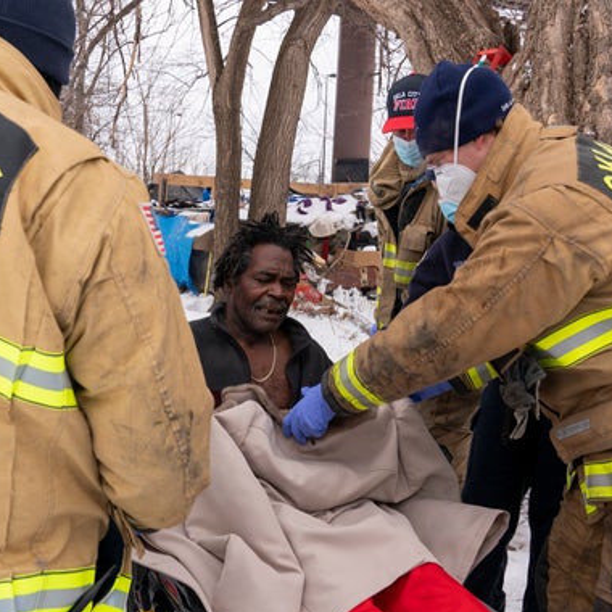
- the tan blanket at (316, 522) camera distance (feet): 8.3
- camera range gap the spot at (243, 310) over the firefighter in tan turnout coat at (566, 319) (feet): 3.0
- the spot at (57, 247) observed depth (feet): 5.2
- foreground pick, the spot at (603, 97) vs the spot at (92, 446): spot at (92, 446)
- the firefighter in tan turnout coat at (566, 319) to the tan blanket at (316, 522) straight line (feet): 2.5
